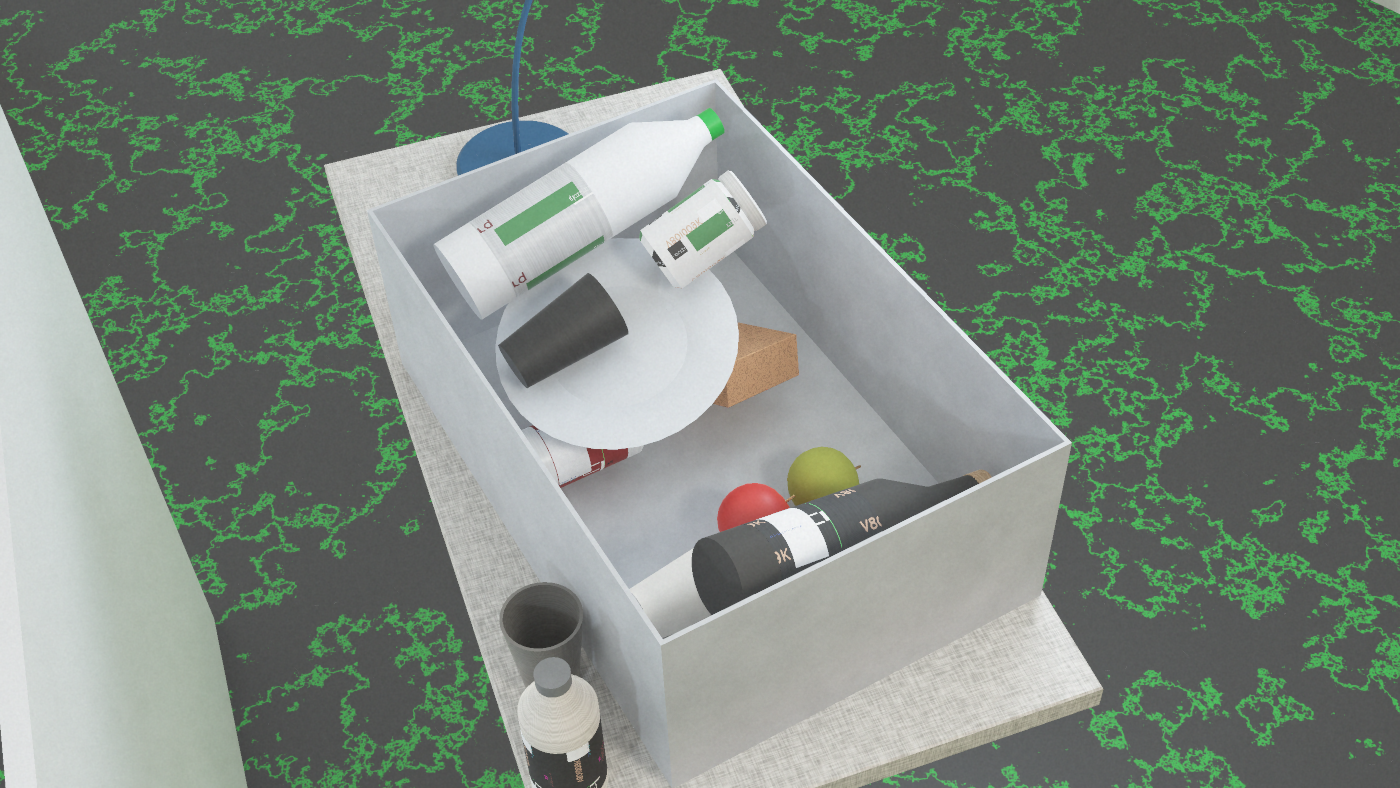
depth of the jar @ (702, 229) ... 1.64 m.
distance from the bottle @ (808, 535) to the jar @ (702, 229) ... 0.37 m.
estimated depth of the bottle @ (808, 535) ... 1.41 m.
closer one (point (663, 701), point (1320, 694)) ... Point (663, 701).
the cup @ (542, 627) distance to camera ... 1.54 m.
the plate @ (636, 367) camera range ... 1.66 m.
more distant: point (25, 625) or point (558, 296) ... Point (558, 296).
